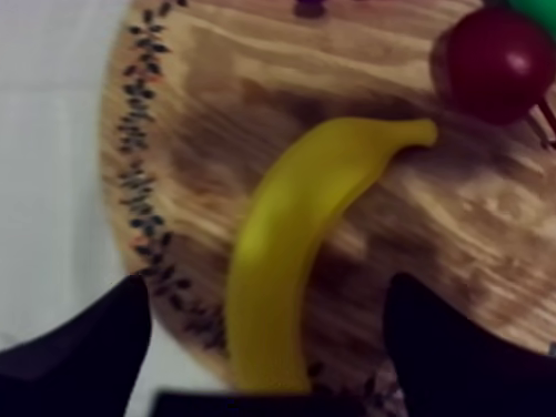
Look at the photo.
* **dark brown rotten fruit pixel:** Dark brown rotten fruit not visible
* **sensor-to-round wooden board @ [477, 222] distance:** 174 millimeters
* **pixel of the banana:** [310, 234]
* **small red fruit (x, y):** [502, 62]
* **the surface at [507, 227] camera depth:** 170 millimeters
* **point-to-point distance the surface at [150, 107]–the surface at [360, 44]:** 105 millimeters
